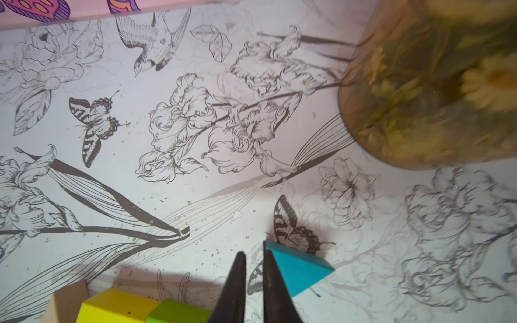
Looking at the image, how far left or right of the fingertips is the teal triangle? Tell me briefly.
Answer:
Just about 4.0 cm right.
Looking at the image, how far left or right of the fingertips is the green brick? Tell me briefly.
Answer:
Just about 7.2 cm left.
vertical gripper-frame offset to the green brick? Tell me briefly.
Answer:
9.2 cm down.
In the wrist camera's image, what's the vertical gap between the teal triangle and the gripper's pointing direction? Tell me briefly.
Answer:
5.4 cm down in the tool frame.
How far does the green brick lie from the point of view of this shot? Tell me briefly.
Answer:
Looks like 15.6 cm.
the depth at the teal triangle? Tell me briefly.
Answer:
Depth: 14.8 cm.
